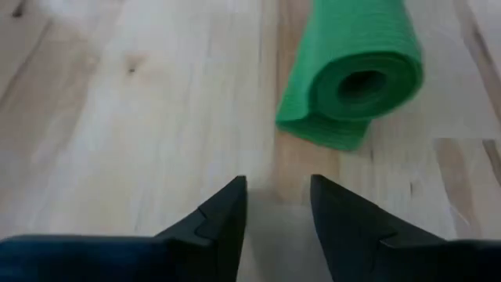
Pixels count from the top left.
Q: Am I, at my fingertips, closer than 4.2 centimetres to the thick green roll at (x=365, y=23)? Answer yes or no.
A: no
